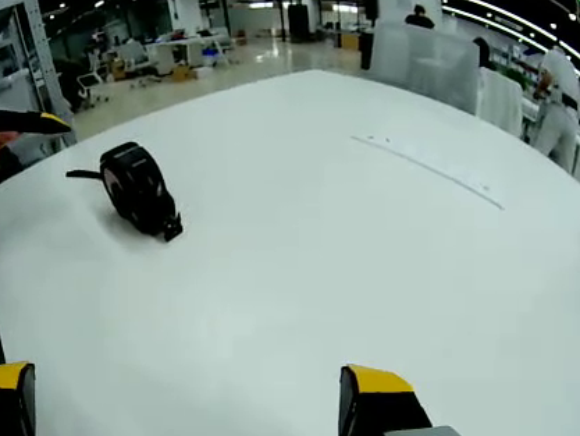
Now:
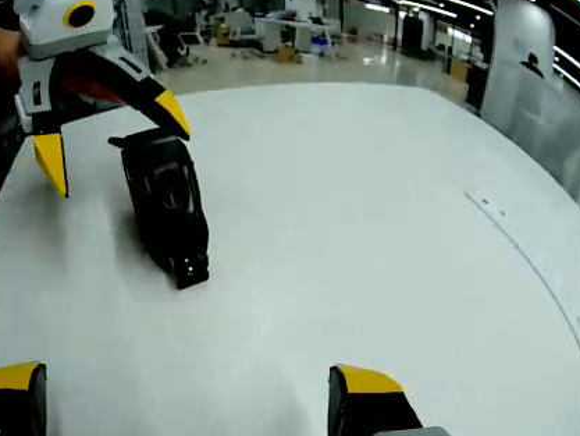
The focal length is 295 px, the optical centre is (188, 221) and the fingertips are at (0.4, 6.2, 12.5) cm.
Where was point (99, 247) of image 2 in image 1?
[96, 242]
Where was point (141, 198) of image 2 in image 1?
[125, 189]
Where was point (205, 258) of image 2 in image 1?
[176, 217]
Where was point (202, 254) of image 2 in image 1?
[173, 215]
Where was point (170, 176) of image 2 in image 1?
[144, 166]
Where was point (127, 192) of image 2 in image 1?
[105, 197]
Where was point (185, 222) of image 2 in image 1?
[159, 198]
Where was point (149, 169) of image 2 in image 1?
[128, 165]
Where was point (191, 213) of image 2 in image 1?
[160, 194]
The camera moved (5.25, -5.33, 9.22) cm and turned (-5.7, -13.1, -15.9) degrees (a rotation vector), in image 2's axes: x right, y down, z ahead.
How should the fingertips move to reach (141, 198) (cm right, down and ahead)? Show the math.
In image 1: (125, 189)
Lens distortion: small
With the camera's turn undone = (125, 189) rotated by (5.7, 13.1, 15.9) degrees = (207, 153)
Disparity in x = 207 - 141 = 66 px
Pixels from centre = 207 - 188 = 19 px
Depth = (focal length * move right - pixels from centre * move ahead) / disparity = (295 * 5.25 - 19 * 9.22) / 66 = (1548.75 - 175.18) / 66 = 1373.57 / 66 = 20.8 cm
Right of the camera = (x - centre x) * depth / focal length = (141 - 188) * 20.8 / 295 = -3.3 cm
Down from the camera = (y - centre y) * depth / focal length = (198 - 221) * 20.8 / 295 = -1.6 cm
From the fingertips = (right, down, depth) - fingertips = (-3.3, -1.6, 20.8) - (0.4, 6.2, 12.5) = (-3.7, -7.8, 8.3) cm
Would closing now pinch that exact spot? no
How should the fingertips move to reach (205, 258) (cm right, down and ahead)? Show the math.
In image 1: (176, 217)
Lens distortion: small
With the camera's turn undone = (176, 217) rotated by (5.7, 13.1, 15.9) degrees = (249, 194)
Disparity in y = 194 - 258 = -64 px
Pixels from centre = 194 - 221 = -27 px
Depth = (focal length * move down - pixels from centre * move ahead) / disparity = (295 * (-5.33) - (-27) * 9.22) / (-64) = (-1572.35 - (-248.94)) / (-64) = -1323.41 / (-64) = 20.7 cm
Right of the camera = (x - centre x) * depth / focal length = (205 - 188) * 20.7 / 295 = 1.2 cm
Down from the camera = (y - centre y) * depth / focal length = (258 - 221) * 20.7 / 295 = 2.6 cm
From the fingertips = (right, down, depth) - fingertips = (1.2, 2.6, 20.7) - (0.4, 6.2, 12.5) = (0.8, -3.6, 8.2) cm
Would closing now pinch that exact spot? no
